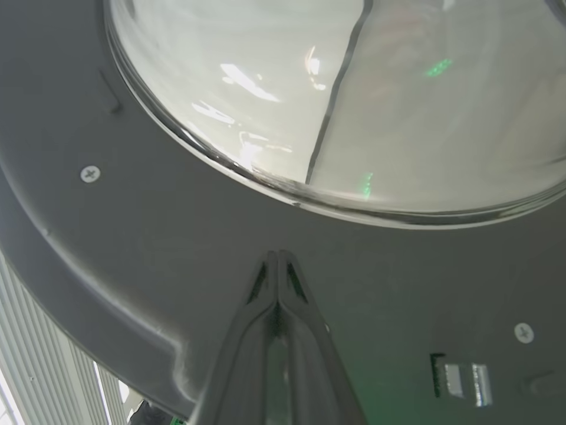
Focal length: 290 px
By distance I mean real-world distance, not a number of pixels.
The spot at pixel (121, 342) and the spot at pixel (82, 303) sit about 0.6 inches from each other.
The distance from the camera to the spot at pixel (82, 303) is 3.1 inches.
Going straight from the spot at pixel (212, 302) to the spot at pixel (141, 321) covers 0.8 inches.
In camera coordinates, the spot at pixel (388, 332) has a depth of 3.7 inches.
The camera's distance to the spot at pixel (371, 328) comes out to 3.7 inches.
